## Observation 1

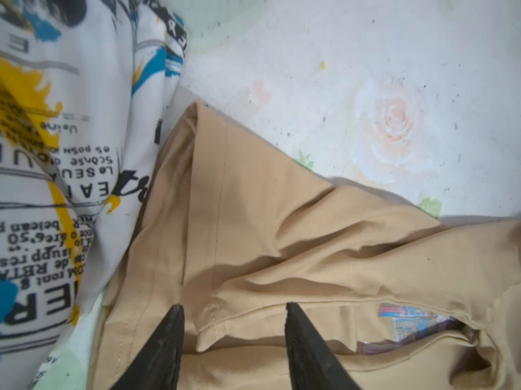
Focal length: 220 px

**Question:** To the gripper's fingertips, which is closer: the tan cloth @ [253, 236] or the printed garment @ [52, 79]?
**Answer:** the tan cloth

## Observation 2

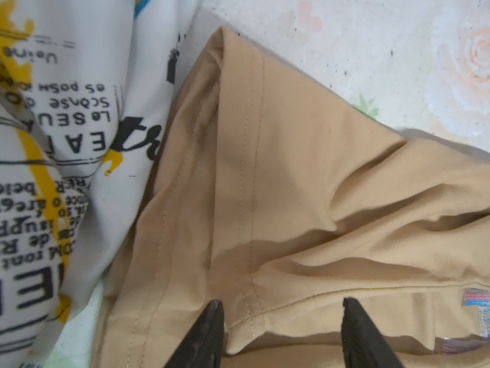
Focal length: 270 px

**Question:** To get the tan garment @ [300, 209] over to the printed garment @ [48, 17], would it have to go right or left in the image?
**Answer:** left

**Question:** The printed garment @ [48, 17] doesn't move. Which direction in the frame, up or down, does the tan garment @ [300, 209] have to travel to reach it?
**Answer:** up

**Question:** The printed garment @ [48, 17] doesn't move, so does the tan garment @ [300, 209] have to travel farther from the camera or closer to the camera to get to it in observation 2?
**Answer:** closer

